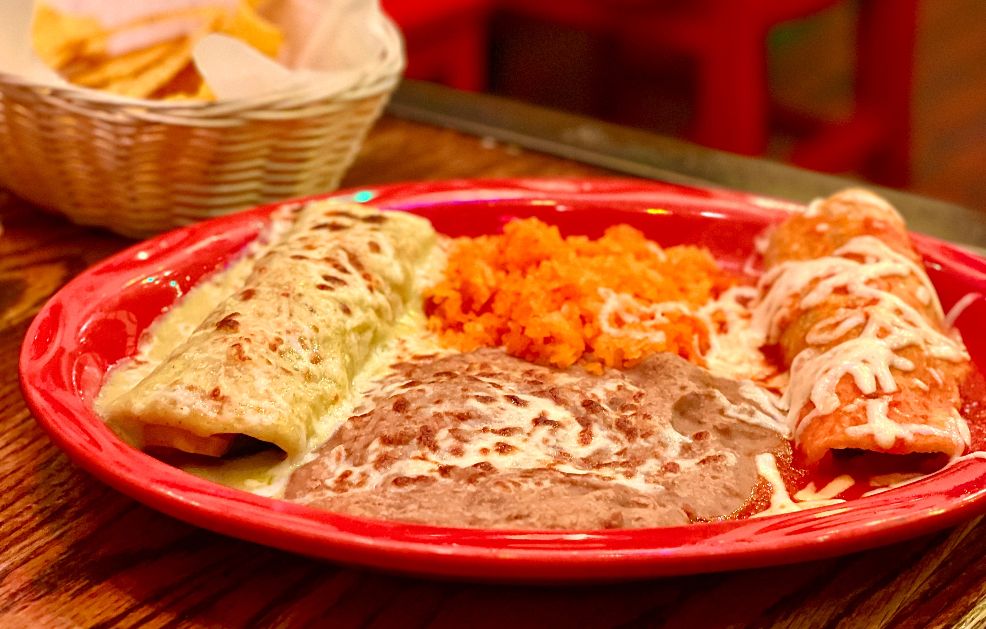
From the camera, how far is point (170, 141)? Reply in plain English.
Seen from the camera, point (170, 141) lies at a depth of 53.5 centimeters.
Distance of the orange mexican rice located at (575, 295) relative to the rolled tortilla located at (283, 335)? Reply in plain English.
The vector from the rolled tortilla located at (283, 335) to the orange mexican rice located at (575, 295) has a length of 10.1 centimeters.
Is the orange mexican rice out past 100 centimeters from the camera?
No
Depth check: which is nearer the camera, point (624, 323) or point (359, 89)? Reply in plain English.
Out of point (624, 323) and point (359, 89), closest to the camera is point (624, 323).
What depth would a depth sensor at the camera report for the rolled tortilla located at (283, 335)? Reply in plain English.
The rolled tortilla located at (283, 335) has a depth from the camera of 44.1 centimeters.
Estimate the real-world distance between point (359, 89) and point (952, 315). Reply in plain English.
A string stretched from point (359, 89) to point (952, 315) would measure 24.4 centimeters.
